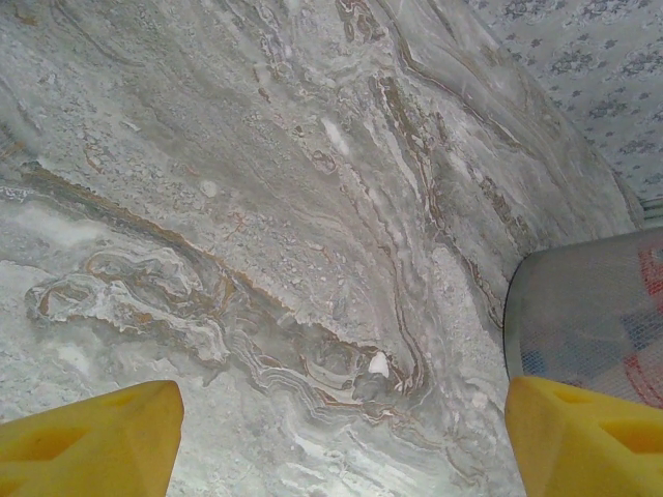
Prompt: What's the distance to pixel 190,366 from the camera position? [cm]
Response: 22.8

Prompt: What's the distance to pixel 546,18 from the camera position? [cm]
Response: 49.4

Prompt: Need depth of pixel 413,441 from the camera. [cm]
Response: 32.2

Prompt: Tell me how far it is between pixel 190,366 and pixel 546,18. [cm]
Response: 55.6

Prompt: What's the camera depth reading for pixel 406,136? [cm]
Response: 36.7

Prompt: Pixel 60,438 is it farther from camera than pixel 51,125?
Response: no

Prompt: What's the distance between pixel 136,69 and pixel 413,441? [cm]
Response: 32.4

